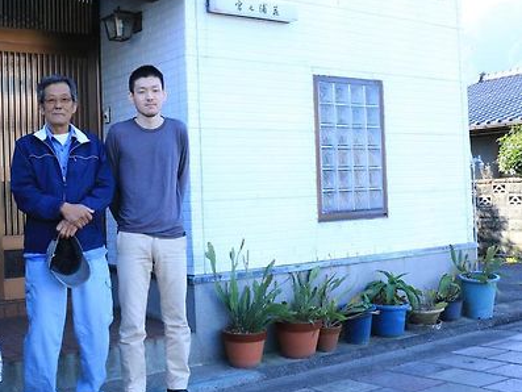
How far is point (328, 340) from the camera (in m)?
5.926
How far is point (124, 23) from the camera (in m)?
6.051
